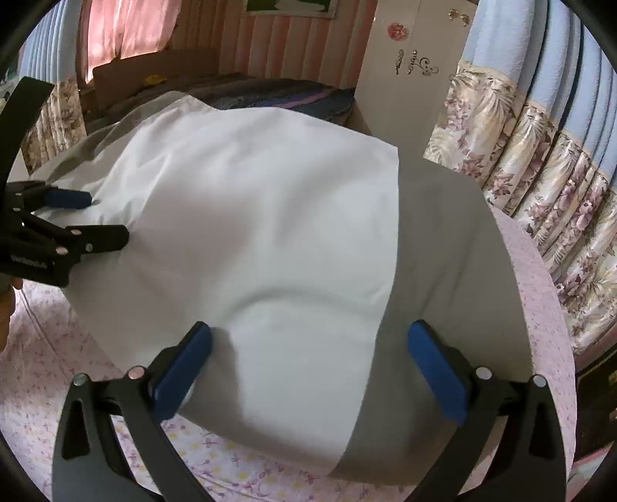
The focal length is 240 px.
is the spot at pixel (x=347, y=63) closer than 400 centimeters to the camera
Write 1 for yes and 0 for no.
1
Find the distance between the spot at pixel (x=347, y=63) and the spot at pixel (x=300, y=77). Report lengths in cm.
About 65.6 centimeters apart.
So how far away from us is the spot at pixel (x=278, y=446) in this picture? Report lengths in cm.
I'd estimate 7.5 centimeters.
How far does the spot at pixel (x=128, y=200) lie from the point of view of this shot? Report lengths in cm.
16.2 centimeters from the camera.
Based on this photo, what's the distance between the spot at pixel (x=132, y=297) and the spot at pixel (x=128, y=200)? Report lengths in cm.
About 10.5 centimeters apart.
